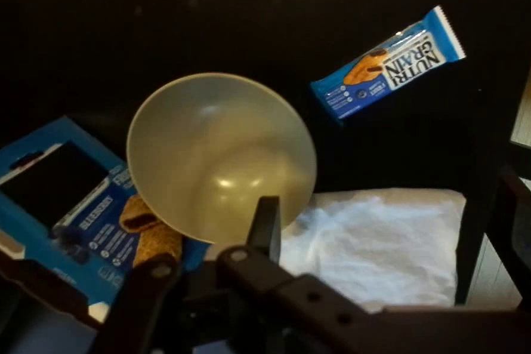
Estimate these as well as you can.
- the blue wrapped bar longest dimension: 132 mm
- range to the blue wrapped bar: 391 mm
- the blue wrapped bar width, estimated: 44 mm
